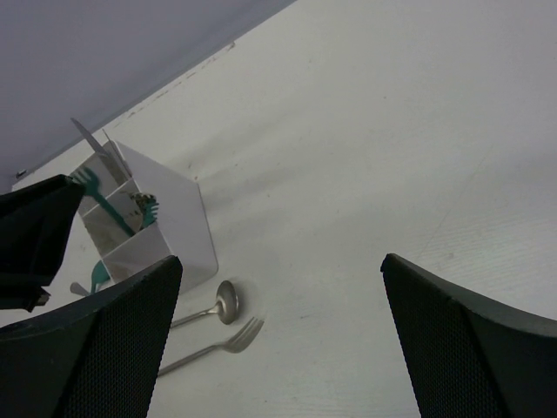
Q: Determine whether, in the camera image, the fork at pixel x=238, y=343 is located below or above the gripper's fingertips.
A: In the camera image, the fork at pixel x=238, y=343 is below the gripper's fingertips.
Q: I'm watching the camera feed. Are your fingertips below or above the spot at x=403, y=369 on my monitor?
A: The fingertips appear above the spot at x=403, y=369 in the picture.
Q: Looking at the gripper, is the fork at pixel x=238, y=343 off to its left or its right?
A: Pretty sure it's left.
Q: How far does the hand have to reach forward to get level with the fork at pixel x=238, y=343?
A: Estimated 2 in.
